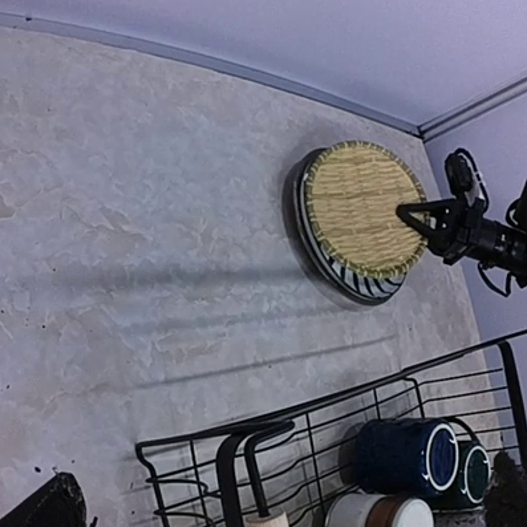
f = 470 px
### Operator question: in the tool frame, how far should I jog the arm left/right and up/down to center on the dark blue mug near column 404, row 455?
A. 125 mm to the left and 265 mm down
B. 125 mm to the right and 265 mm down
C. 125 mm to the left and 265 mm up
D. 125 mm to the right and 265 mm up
B. 125 mm to the right and 265 mm down

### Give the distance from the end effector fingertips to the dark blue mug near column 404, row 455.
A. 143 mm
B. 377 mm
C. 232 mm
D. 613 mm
B. 377 mm

